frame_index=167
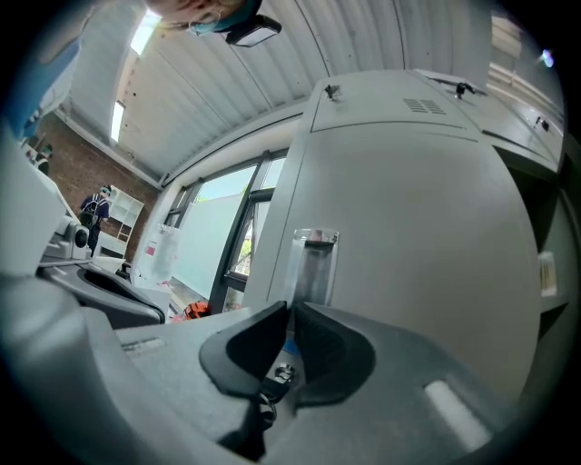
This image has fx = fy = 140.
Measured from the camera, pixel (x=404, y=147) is 11.8 cm away.
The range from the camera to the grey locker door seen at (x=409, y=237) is 8.8 cm.
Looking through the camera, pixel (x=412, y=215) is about 9.2 cm away.
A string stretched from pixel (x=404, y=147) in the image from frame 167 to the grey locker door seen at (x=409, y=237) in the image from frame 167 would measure 11.4 cm.
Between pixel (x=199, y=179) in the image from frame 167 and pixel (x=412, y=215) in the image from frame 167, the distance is 327.8 cm.
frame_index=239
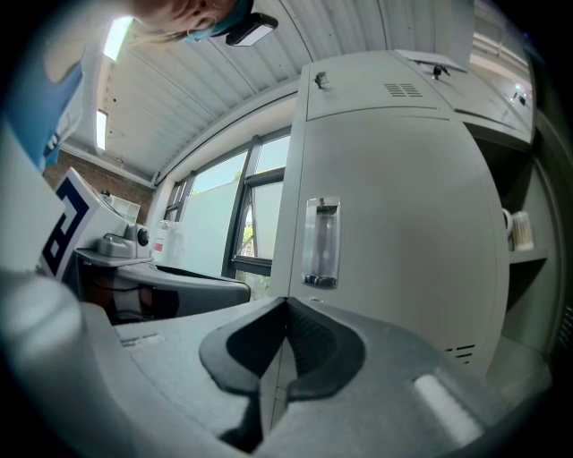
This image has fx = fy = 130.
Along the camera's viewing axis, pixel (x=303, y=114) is 23.3 cm out.
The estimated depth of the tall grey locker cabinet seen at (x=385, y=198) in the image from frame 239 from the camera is 13.2 cm.
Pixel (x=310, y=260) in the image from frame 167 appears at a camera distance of 12.1 cm.
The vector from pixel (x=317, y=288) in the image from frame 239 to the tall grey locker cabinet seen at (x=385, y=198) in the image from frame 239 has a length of 12.8 cm.
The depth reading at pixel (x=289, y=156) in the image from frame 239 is 21.5 cm.
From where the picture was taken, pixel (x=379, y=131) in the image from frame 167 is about 14.3 cm away.
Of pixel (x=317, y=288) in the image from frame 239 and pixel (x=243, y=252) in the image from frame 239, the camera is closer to pixel (x=317, y=288) in the image from frame 239.
